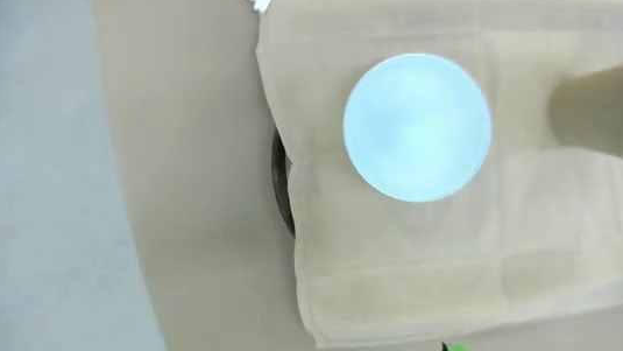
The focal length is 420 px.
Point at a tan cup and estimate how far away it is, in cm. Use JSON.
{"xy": [622, 111], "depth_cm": 22.4}
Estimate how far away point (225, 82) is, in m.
0.36
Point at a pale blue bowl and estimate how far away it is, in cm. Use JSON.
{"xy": [418, 120], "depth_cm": 32.6}
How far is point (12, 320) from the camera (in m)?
1.01
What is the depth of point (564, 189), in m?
0.37
